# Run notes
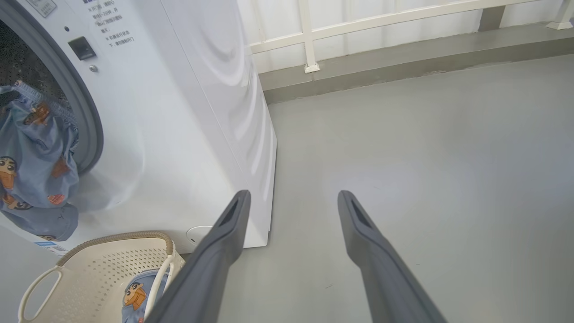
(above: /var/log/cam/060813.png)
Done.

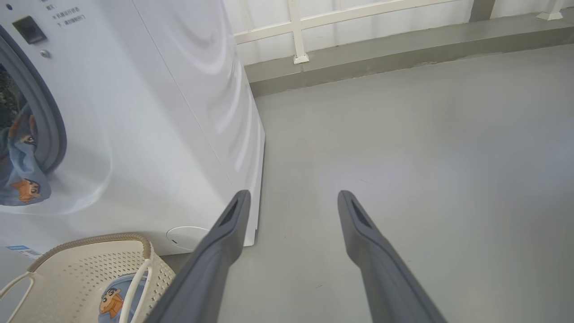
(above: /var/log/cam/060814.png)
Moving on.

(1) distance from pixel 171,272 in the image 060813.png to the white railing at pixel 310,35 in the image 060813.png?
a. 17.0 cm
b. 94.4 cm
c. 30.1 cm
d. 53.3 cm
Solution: b.
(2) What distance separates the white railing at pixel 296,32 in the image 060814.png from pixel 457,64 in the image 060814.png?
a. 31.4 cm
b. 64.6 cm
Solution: b.
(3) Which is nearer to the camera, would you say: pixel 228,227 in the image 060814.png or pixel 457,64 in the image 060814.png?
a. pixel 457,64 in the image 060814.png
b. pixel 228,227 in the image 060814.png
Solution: b.
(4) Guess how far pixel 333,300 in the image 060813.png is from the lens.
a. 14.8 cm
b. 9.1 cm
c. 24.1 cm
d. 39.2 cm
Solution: d.
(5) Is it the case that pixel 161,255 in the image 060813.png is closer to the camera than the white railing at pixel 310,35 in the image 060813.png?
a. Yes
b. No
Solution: a.
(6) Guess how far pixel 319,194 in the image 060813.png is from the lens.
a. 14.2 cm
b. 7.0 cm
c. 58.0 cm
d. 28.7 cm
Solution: c.
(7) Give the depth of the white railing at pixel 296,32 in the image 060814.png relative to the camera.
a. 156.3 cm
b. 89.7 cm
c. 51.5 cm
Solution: b.
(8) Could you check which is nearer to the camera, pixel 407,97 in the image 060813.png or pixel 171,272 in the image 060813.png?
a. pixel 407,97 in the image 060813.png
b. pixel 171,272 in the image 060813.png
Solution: b.
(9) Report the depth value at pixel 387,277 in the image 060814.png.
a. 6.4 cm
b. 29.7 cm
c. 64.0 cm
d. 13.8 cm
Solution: a.
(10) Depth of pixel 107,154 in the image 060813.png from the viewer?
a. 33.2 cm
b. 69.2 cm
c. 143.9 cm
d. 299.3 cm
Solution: a.
